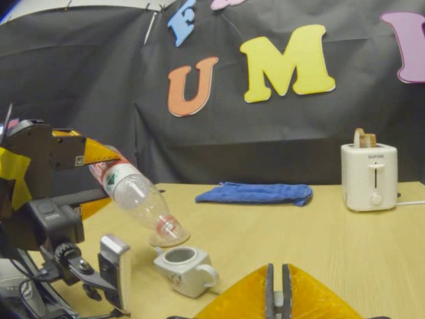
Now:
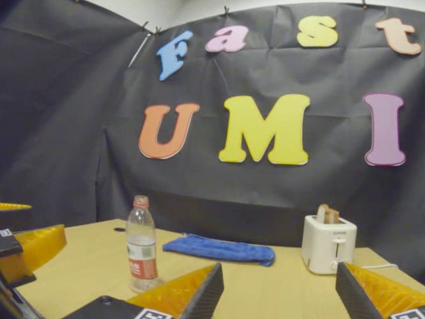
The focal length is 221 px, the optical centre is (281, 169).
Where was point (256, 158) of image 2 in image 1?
[281, 92]
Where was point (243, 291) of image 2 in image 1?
[268, 230]
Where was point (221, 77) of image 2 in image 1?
[232, 28]
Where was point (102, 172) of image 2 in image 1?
[139, 143]
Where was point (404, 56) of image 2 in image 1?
out of view
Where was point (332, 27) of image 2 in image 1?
out of view
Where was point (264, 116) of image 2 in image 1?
[281, 51]
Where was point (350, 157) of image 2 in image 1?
[380, 77]
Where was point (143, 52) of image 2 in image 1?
[154, 28]
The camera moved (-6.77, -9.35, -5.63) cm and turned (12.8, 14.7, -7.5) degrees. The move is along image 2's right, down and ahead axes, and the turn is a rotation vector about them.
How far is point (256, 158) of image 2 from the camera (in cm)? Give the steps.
Same point in image 1: (281, 92)
Lens distortion: too large to triangulate
Depth by eye ≈ 82.1 cm
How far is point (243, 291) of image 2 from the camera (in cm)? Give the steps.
Same point in image 1: (268, 230)
Lens distortion: too large to triangulate
Depth by eye ≈ 42.2 cm
